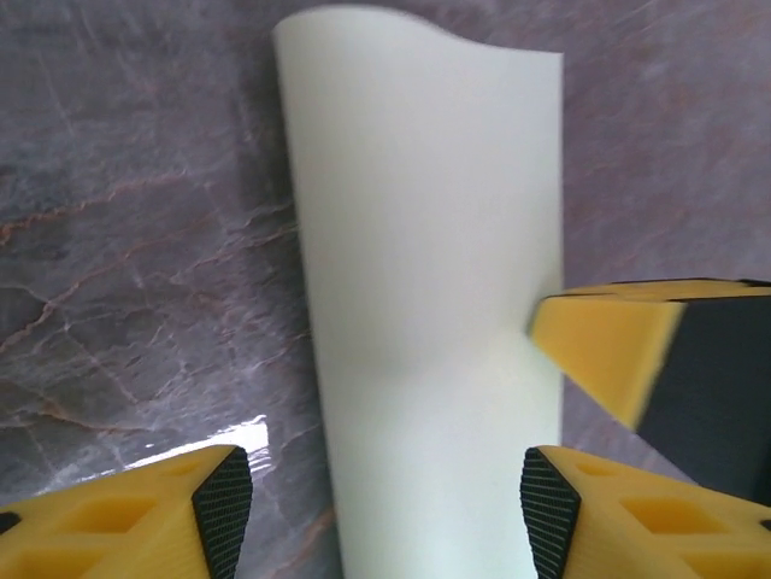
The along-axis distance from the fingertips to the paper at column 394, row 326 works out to 4.9 cm.
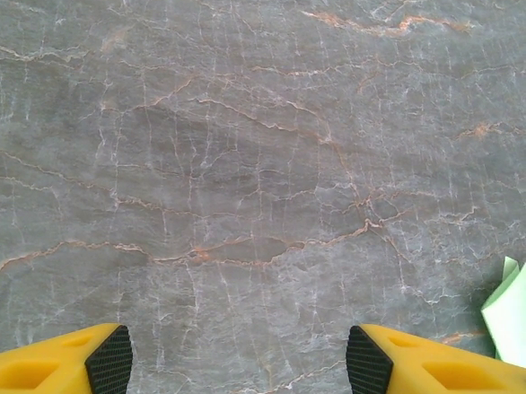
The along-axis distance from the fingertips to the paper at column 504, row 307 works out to 13.2 cm.
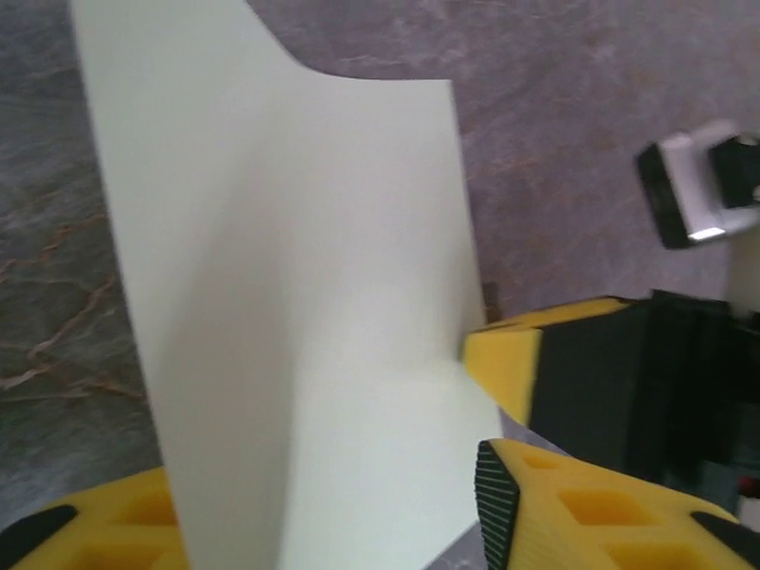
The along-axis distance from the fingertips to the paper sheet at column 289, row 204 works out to 7.3 cm.
